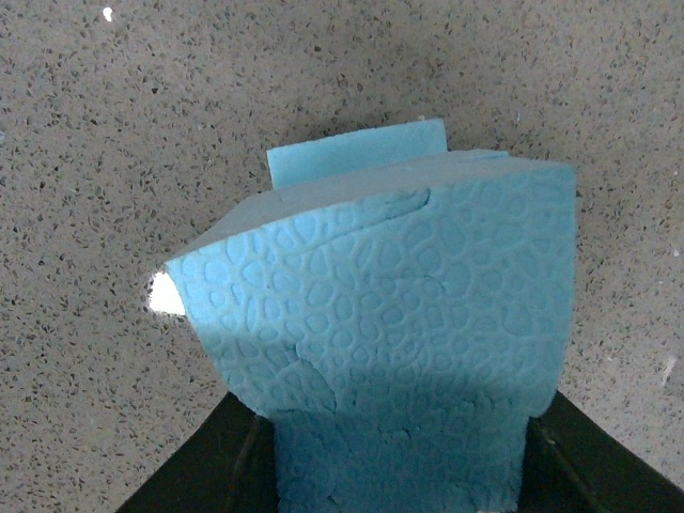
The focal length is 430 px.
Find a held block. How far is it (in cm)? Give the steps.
Position in the image: (406, 320)
Edge pixels: (197, 333), (569, 330)
Apparent size = √((569 - 197)² + (333 - 330)²) = 372 px
Physical size ≈ 5.9 cm
Depth = focal length · physical size / apparent size = 430 · 5.9 / 372 = 6.8 cm
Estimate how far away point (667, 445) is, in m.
0.232
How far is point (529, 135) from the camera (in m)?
0.199
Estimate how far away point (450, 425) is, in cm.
7.0
